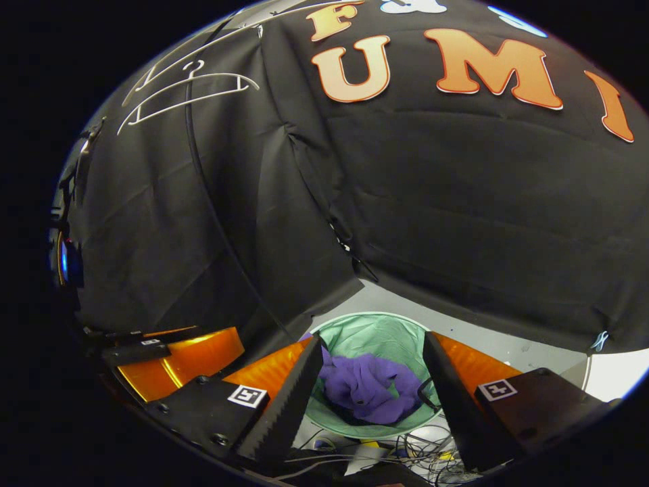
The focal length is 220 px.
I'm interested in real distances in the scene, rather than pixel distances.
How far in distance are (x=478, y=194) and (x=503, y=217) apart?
0.114m

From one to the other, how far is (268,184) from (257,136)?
0.829ft

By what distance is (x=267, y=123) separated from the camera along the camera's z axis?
0.787 meters

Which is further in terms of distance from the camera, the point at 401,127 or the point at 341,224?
the point at 341,224

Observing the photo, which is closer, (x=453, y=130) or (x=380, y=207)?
(x=453, y=130)

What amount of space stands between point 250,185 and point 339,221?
447 millimetres

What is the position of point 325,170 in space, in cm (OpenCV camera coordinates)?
(-0.6, -35.3, 87.4)

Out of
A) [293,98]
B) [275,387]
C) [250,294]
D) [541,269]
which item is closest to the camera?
[275,387]

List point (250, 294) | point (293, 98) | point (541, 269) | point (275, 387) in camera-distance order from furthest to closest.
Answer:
point (250, 294)
point (293, 98)
point (541, 269)
point (275, 387)

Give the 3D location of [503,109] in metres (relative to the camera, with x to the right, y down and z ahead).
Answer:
(0.431, -0.410, 0.300)

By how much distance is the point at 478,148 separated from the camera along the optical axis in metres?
0.420

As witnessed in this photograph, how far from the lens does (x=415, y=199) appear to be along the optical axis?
66.1 cm

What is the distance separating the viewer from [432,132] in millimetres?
487

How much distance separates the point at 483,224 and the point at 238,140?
98.4 cm

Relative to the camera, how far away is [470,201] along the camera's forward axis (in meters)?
0.525

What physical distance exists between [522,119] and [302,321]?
1.308 meters

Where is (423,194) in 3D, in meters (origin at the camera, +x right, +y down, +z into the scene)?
(0.314, -0.184, 0.628)

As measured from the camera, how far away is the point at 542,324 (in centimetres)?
46.3

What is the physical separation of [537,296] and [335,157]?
999 mm

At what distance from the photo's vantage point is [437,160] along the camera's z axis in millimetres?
531

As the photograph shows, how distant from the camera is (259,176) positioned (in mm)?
862

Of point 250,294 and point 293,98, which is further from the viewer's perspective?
point 250,294

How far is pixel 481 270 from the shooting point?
0.612 m
